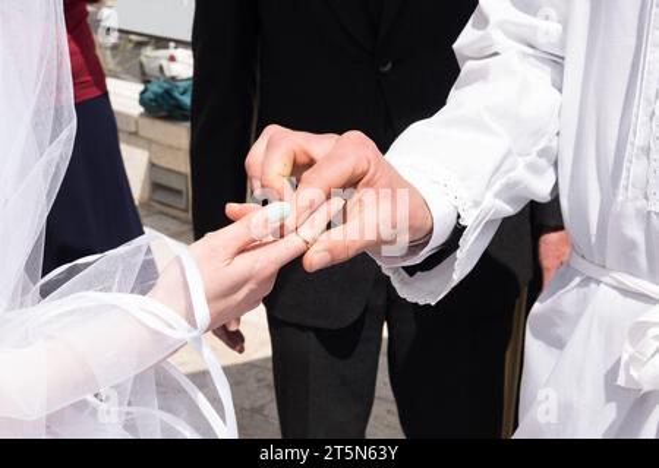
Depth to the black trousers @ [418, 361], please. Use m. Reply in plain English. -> About 2.21 m from the camera.
